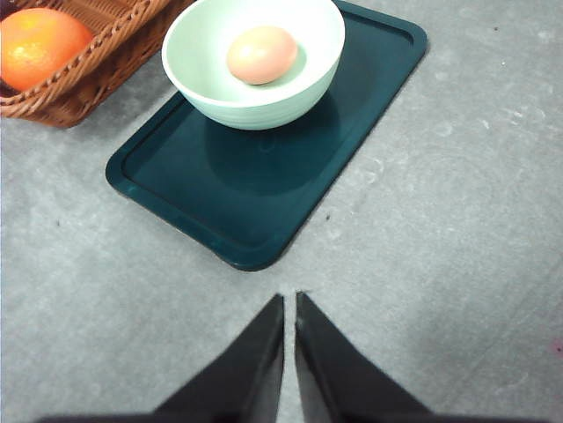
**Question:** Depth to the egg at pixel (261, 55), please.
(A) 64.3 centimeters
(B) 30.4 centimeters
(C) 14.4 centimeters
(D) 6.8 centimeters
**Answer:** (B)

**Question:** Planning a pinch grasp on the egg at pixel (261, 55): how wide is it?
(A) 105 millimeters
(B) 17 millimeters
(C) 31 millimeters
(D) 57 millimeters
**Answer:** (D)

